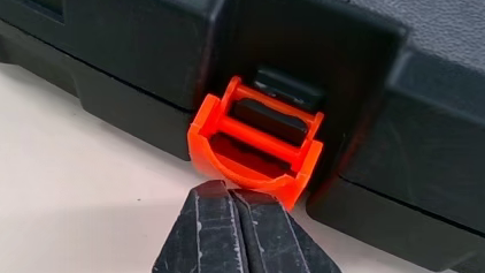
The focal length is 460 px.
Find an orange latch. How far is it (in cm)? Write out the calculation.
Pixel: (253, 136)
Opposite edges: (196, 114), (315, 165)
Size in the image = √((315 - 196)² + (165 - 114)²) = 129 px
Actual size ≈ 2.8 cm
Distance = focal length · actual size / size in the image = 460 · 2.8 / 129 = 10.0 cm
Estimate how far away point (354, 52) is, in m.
0.091
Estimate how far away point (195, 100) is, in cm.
11.0
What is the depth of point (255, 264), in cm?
6.7
